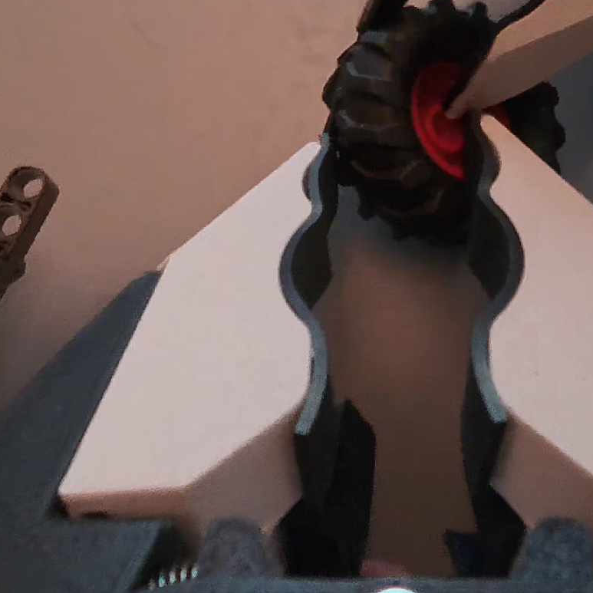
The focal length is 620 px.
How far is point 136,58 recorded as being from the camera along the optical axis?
0.574ft

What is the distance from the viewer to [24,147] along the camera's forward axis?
0.577ft

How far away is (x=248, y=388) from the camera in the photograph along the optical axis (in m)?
0.079

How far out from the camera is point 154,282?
9.6cm
